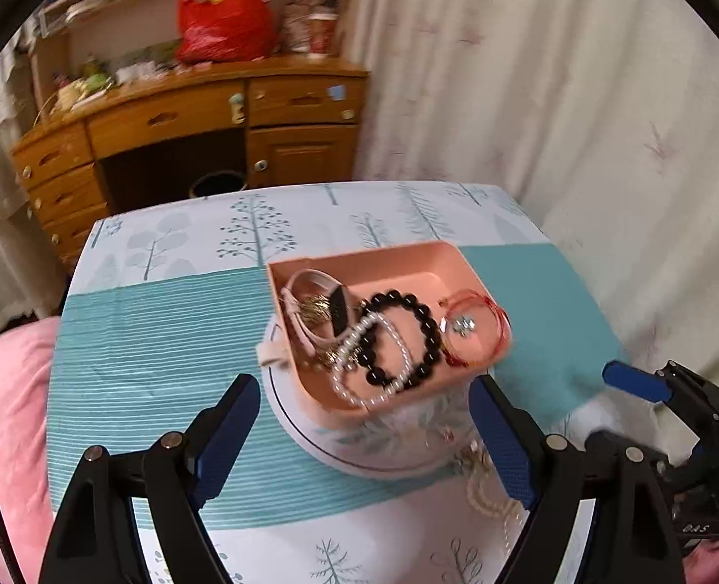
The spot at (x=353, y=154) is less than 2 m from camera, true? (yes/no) yes
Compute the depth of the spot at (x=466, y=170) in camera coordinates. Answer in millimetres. ~603 mm
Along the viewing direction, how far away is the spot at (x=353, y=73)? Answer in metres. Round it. ~0.72 m
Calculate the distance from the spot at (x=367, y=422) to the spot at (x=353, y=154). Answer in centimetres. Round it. ~92 cm
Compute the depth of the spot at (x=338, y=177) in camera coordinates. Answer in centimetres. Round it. ~101 cm
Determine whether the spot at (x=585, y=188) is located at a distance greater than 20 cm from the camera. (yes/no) yes
